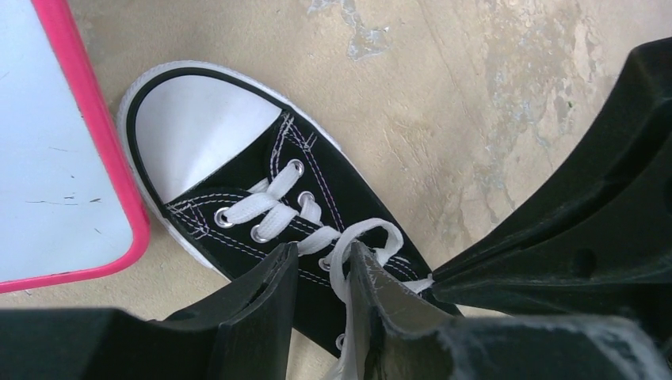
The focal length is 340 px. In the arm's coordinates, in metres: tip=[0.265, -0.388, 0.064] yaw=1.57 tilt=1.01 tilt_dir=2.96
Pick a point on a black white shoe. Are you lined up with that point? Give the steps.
Black white shoe: pixel (253, 185)
Going straight down, the gripper lands at: (320, 250)
Error right in the picture ≈ -0.030 m
Error up in the picture ≈ 0.030 m
Picture right, in the arm's axes = (cos(yaw), sin(yaw)) = (cos(1.57), sin(1.57)) = (0.001, 1.000)
Picture up, in the arm's axes = (-sin(yaw), cos(yaw)) = (-1.000, 0.001)
Move = error right × picture right + error up × picture up = -0.030 × (0.001, 1.000) + 0.030 × (-1.000, 0.001) = (-0.030, -0.030) m
Goal = tip + move = (0.265, -0.388) + (-0.030, -0.030) = (0.235, -0.418) m
Length of the move = √((-0.030)² + (-0.030)²) = 0.042 m
Lined up (within 0.02 m)? 0.042 ≥ 0.02, so no
